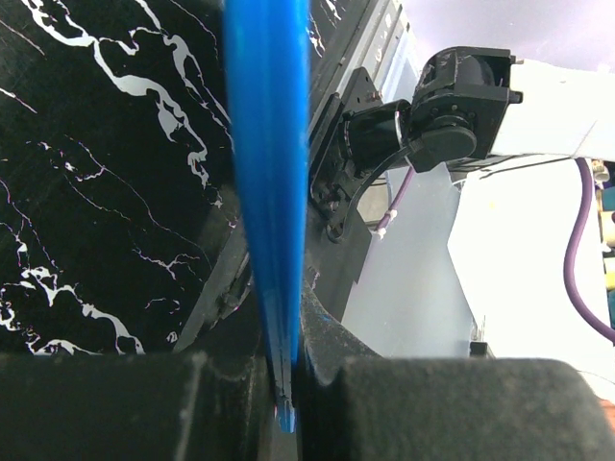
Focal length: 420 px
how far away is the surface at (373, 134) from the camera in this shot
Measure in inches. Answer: 15.1
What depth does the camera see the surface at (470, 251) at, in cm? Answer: 75.1
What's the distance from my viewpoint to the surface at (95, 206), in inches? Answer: 8.0
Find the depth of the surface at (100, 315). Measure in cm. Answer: 20.0
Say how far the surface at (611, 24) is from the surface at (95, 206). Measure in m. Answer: 0.643
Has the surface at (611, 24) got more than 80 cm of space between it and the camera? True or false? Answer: false
